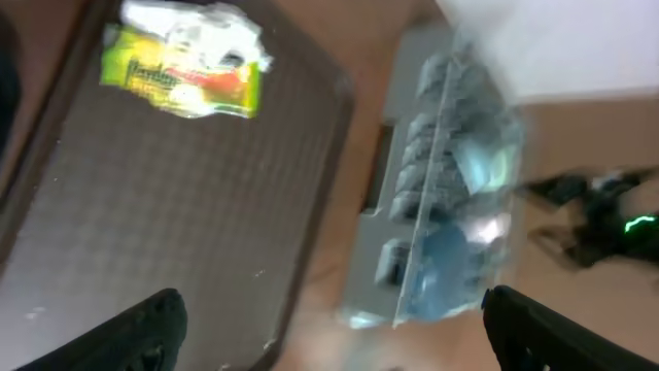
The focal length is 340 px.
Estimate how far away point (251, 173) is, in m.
0.371
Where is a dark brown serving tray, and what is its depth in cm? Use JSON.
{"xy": [159, 200], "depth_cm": 30.1}
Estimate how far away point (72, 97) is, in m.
0.247
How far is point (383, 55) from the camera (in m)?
0.525
